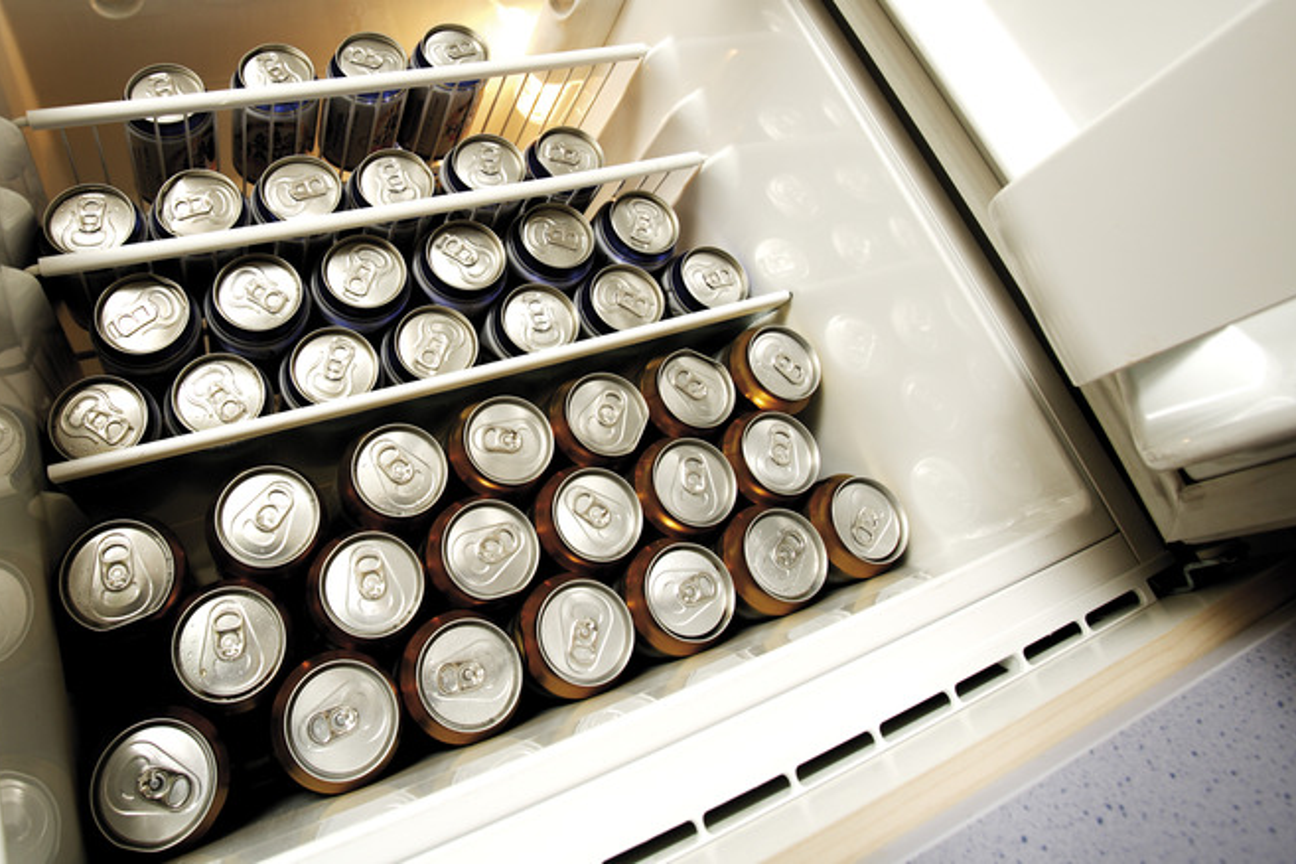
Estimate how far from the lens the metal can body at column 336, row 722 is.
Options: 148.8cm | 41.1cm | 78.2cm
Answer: 41.1cm
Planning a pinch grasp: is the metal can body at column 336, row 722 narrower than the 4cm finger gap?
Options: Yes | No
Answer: No
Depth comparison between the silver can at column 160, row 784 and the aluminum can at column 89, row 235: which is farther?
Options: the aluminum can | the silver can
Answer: the aluminum can
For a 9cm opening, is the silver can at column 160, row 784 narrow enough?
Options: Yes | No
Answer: Yes
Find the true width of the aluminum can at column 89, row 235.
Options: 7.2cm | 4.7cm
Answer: 7.2cm
